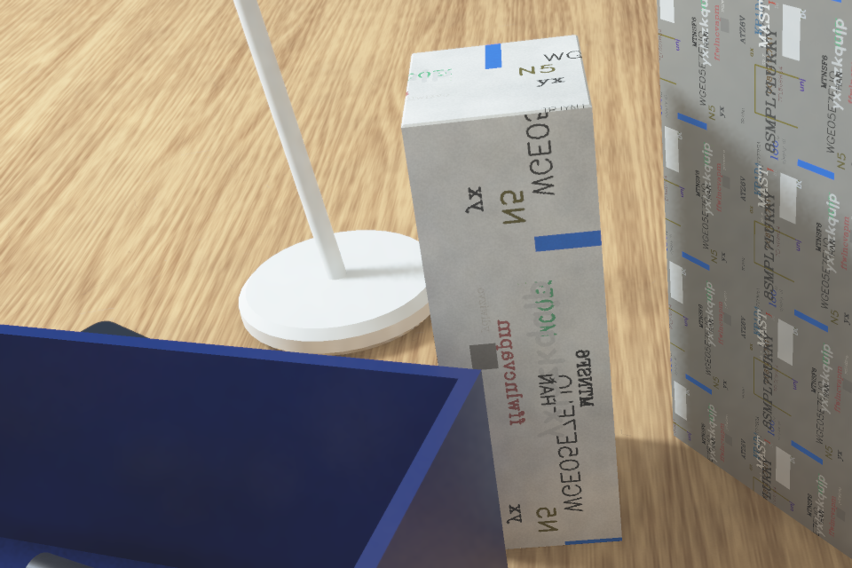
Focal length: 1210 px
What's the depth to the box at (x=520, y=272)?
I'd estimate 17.4 inches.

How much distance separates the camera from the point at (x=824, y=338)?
About 17.5 inches from the camera.

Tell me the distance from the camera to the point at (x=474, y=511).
Maybe 16.5 inches.

